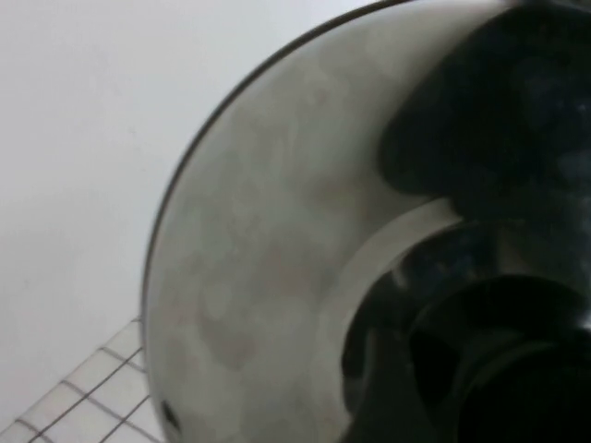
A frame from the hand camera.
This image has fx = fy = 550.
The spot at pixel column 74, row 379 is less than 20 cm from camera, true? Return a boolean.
false
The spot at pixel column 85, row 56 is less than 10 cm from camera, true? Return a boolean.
false
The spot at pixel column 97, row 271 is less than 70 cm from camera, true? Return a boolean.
true
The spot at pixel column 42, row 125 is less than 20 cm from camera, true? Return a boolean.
false
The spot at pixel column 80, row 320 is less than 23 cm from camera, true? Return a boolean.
false
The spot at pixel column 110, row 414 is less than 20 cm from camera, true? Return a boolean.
false
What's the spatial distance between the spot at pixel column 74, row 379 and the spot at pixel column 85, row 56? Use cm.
approx. 27.7 cm
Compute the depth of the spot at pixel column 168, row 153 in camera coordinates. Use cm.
approx. 49.6 cm
